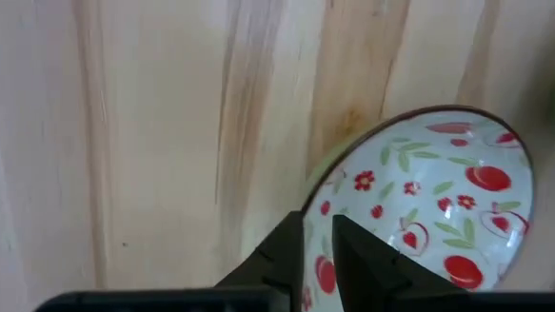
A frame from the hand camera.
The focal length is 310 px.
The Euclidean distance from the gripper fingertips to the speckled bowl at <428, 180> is 85 mm.
